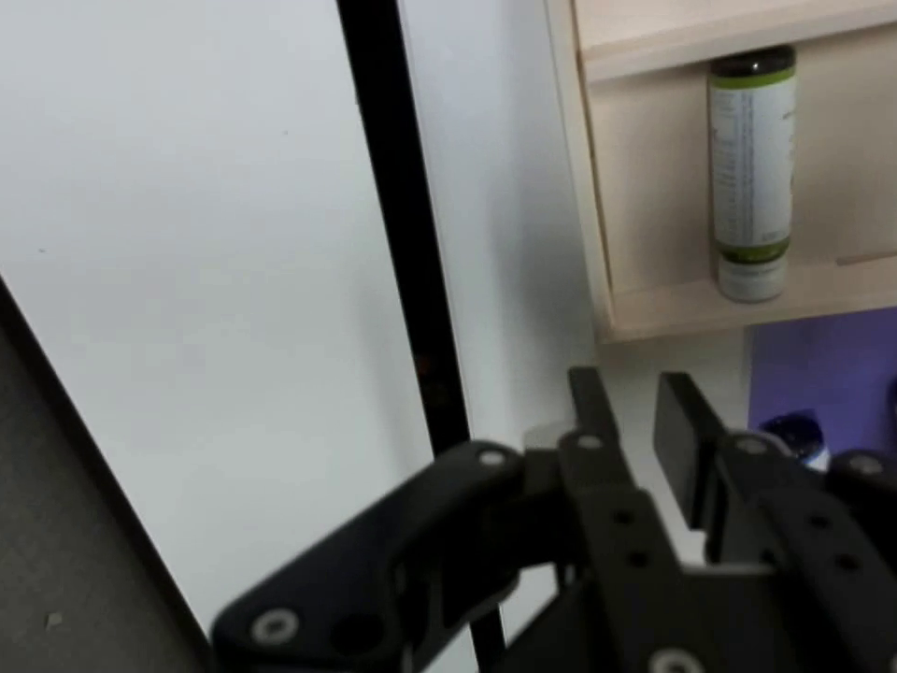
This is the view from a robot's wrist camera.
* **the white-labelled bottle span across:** 1.0 inches
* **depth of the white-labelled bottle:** 8.5 inches
